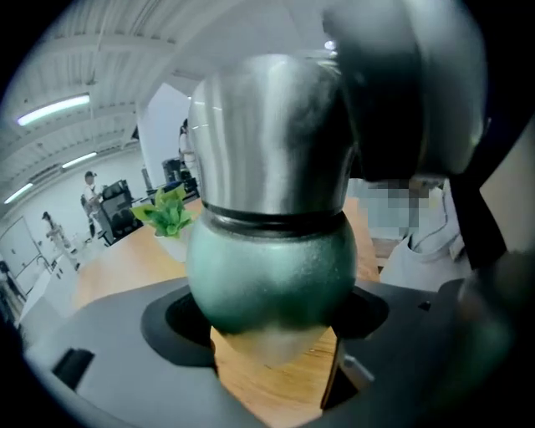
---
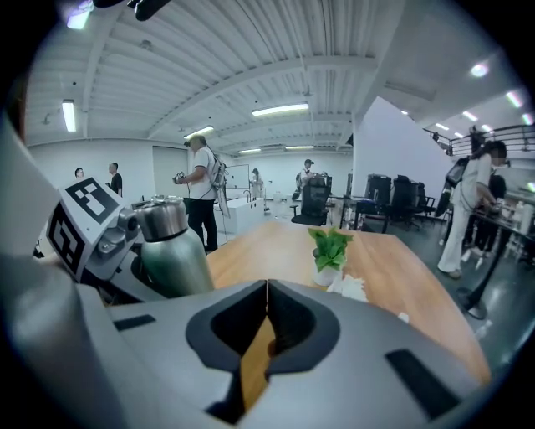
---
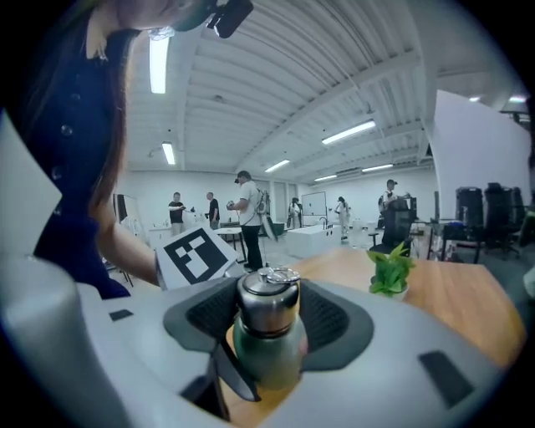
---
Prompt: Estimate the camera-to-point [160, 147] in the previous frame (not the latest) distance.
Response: About 304.0 centimetres

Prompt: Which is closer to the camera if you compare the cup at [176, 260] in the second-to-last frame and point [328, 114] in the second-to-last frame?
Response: The cup at [176, 260] in the second-to-last frame

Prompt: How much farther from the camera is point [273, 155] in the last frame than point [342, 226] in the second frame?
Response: 126.1 centimetres

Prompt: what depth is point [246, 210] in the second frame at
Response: About 287.4 centimetres

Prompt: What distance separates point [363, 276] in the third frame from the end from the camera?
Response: About 20.8 centimetres

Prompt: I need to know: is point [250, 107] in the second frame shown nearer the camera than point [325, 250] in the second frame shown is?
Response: No

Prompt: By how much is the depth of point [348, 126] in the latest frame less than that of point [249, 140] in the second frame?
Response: 256.6 centimetres

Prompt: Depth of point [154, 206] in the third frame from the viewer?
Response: About 310.1 centimetres

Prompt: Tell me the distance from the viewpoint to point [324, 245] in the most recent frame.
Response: About 274.9 centimetres

